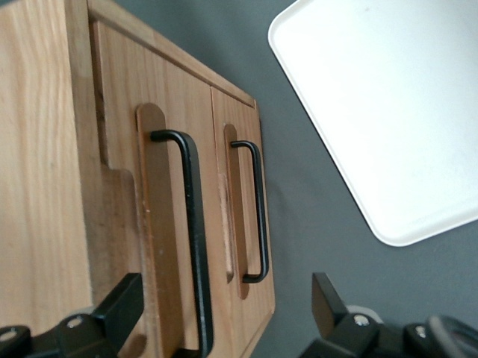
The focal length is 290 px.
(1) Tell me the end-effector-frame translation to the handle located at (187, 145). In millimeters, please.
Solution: left 28 mm; up 71 mm; forward 48 mm
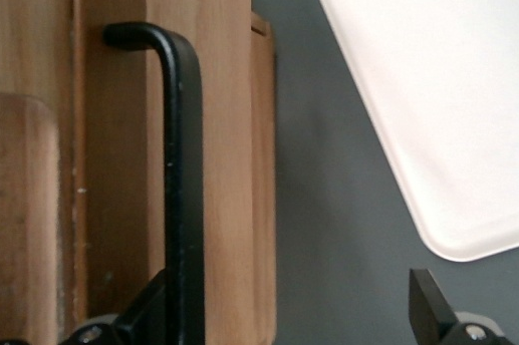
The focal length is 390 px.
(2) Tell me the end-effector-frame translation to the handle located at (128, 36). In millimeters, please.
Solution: left 57 mm; up 93 mm; back 5 mm
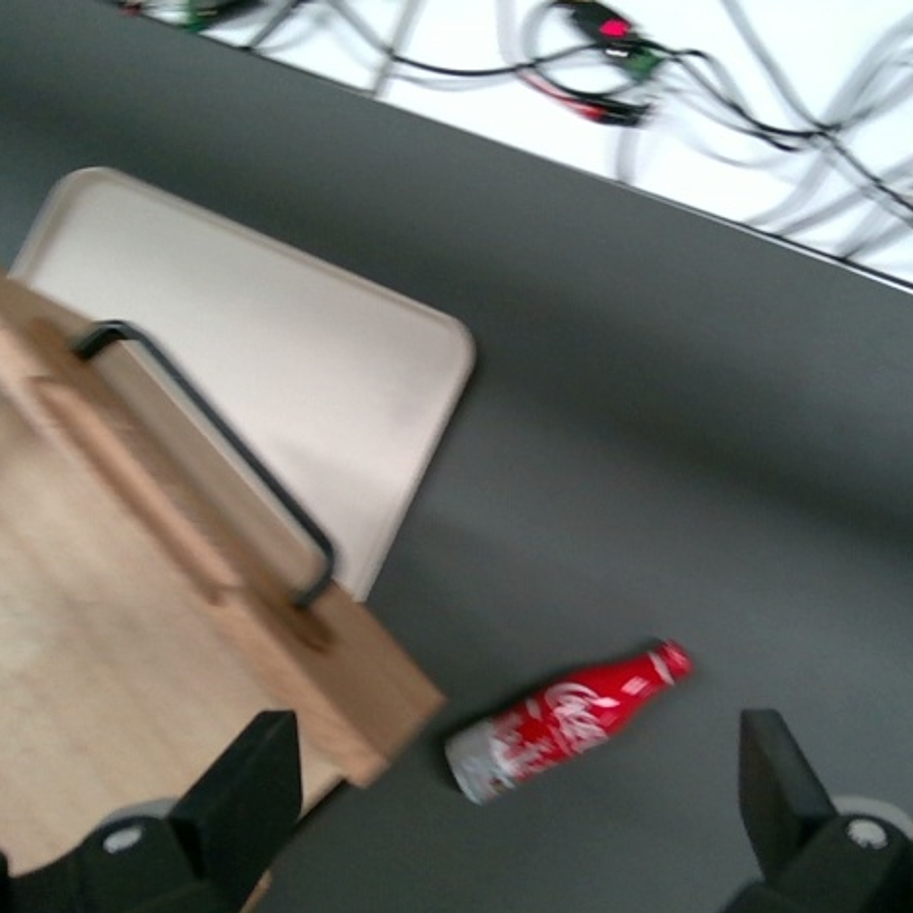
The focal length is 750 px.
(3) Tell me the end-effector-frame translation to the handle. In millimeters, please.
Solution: left 205 mm; up 92 mm; forward 209 mm
